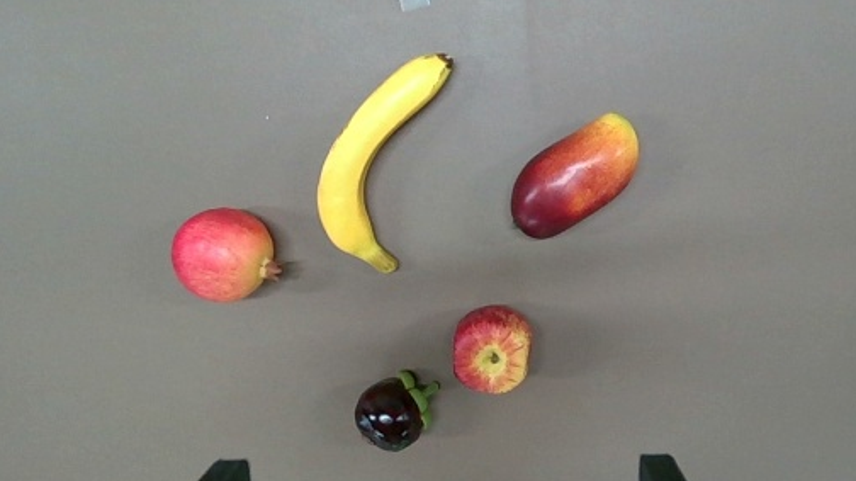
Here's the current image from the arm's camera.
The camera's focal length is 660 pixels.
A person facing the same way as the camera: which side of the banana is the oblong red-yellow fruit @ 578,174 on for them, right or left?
right
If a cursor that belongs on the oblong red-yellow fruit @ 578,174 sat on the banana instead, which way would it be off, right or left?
left
